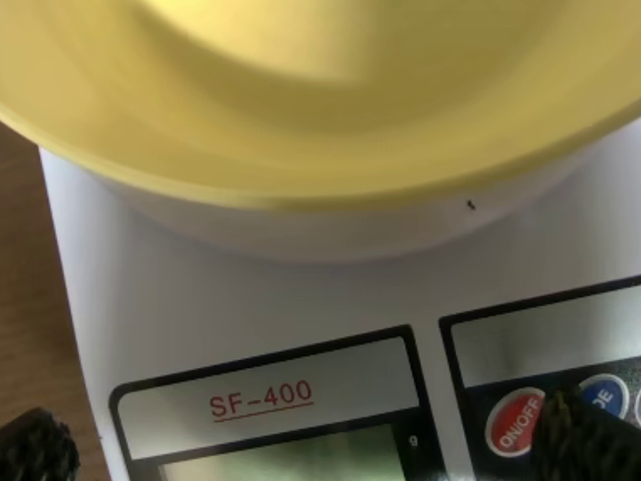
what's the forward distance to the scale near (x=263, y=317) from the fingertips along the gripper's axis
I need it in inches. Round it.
1 inch along the approach axis.
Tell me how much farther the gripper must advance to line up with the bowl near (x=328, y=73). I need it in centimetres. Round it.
3 centimetres more.
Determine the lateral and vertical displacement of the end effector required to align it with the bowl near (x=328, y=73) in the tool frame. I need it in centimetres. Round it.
You'd move 1 centimetre right and 6 centimetres up.
